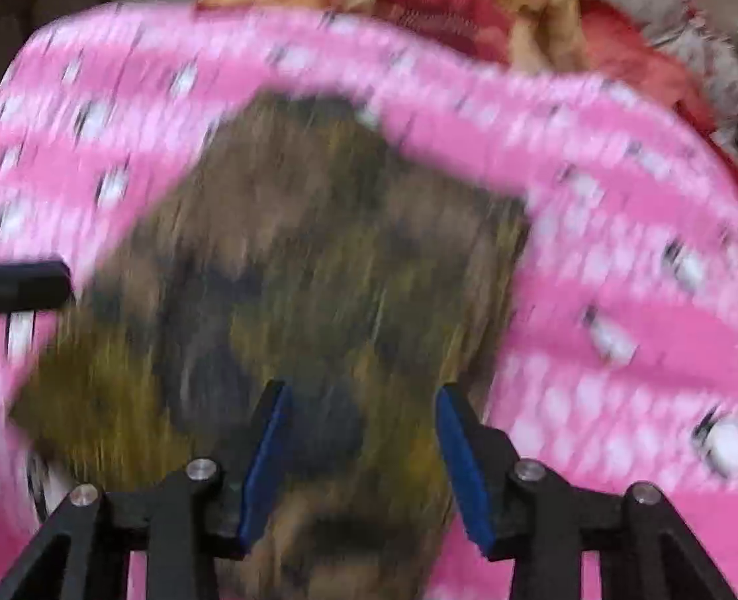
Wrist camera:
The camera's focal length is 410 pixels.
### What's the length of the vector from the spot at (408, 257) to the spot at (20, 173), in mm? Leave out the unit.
386

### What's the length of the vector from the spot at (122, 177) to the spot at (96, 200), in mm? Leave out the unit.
29

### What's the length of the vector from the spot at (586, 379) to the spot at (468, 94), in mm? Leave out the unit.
297

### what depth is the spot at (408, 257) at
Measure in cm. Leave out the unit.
22.7

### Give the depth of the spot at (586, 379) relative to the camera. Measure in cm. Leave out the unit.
21.3

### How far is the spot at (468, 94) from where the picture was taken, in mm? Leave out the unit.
364

